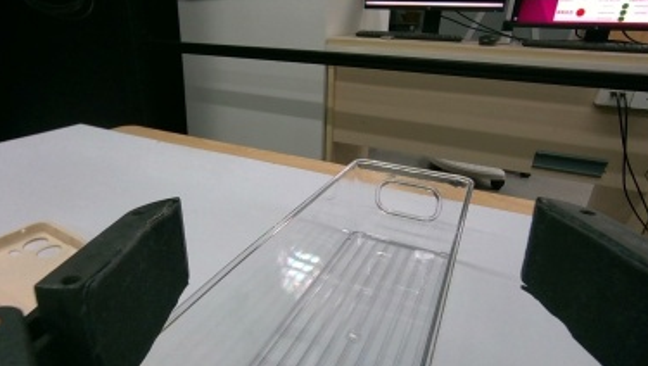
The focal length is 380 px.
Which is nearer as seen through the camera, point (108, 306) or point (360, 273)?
point (108, 306)

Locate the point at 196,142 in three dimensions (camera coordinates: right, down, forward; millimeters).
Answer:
(-224, -71, 656)

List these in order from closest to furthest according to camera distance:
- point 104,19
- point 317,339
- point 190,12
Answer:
1. point 317,339
2. point 104,19
3. point 190,12

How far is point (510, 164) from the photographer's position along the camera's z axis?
137.1 cm

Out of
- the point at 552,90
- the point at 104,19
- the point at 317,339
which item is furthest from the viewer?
the point at 104,19

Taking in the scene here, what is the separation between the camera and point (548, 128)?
50.15 inches

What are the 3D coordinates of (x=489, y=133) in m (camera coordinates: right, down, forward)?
(0.599, -0.177, 1.361)

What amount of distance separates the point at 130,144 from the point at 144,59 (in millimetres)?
1079

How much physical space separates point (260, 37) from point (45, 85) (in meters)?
0.80

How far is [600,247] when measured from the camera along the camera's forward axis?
7.5cm

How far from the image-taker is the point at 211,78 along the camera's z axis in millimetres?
1737

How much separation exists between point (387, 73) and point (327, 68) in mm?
247

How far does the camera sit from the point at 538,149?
51.66 inches

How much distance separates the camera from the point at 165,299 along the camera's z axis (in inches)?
3.13

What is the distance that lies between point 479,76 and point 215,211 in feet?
2.95

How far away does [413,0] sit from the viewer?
1630mm

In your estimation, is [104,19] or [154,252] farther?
[104,19]

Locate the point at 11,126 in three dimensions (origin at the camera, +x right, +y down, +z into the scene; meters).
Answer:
(-1.093, -0.196, 1.295)

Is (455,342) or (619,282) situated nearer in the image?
(619,282)

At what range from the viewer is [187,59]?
1.75 meters

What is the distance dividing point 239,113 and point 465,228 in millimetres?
1520

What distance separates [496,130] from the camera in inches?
53.00

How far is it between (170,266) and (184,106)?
1684 millimetres
